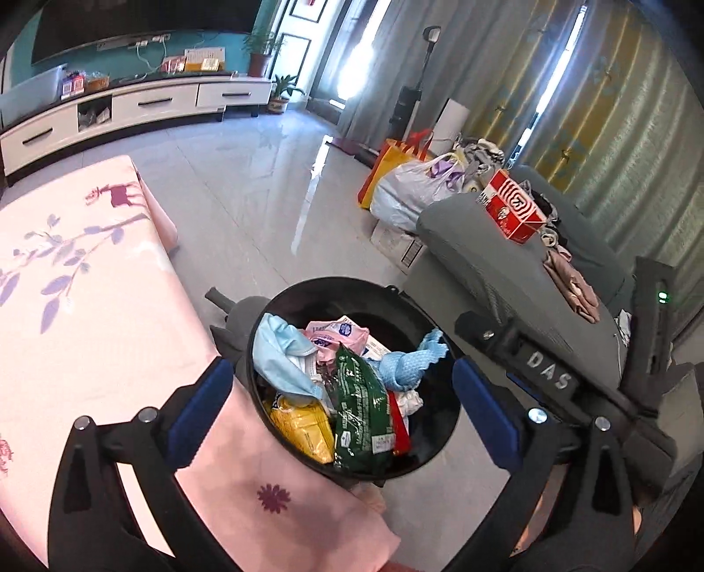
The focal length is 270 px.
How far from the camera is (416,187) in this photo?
33.66 inches

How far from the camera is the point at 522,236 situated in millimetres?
643

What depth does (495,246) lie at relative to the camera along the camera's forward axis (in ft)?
1.964

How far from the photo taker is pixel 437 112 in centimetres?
149.2

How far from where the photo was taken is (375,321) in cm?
35.1

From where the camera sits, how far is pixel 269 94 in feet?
5.470

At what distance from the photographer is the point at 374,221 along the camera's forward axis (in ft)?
4.054

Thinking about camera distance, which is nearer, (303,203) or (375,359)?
(375,359)

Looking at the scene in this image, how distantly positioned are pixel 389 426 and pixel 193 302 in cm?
63.5

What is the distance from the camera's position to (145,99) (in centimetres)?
100.9

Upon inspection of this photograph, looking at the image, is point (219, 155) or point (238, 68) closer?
point (219, 155)

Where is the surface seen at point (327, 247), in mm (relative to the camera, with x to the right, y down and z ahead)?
(-58, -136, 998)

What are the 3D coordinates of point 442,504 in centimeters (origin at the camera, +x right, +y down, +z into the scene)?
(26.4, 58.5, 50.1)

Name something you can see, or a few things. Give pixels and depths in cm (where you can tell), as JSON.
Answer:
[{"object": "blue cloth", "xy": [407, 359], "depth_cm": 27.2}, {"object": "white TV cabinet", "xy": [132, 106]}, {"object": "pink-covered table", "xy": [88, 308]}, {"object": "green snack bag", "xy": [361, 409], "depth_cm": 21.2}, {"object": "grey sofa", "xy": [506, 264], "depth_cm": 56.4}, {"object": "yellow packet", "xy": [304, 427], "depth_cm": 21.7}]

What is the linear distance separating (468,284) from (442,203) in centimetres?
24.6

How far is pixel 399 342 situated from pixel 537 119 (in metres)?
1.692

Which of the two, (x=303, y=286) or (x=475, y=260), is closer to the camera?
(x=303, y=286)

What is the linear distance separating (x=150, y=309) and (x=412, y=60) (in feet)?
6.989
